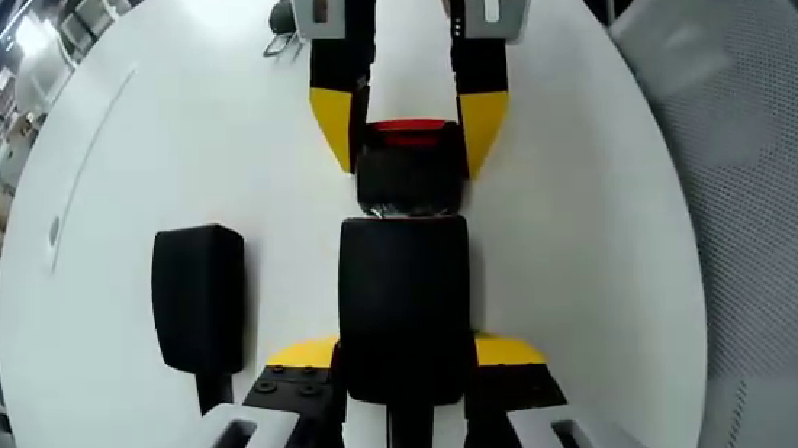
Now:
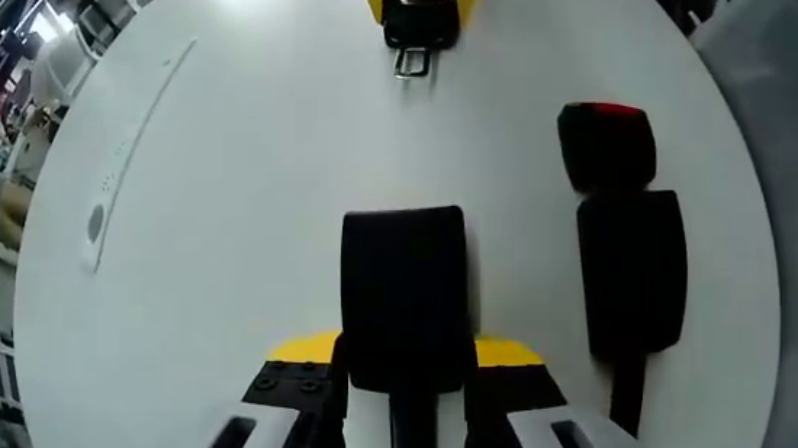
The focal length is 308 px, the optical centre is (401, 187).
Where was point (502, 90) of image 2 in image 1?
hidden
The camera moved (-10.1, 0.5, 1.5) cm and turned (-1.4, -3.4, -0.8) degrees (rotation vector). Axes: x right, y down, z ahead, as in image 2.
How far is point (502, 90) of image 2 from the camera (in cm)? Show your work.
Same point in image 1: hidden, so can't triangulate
Estimated depth ≈ 17.4 cm
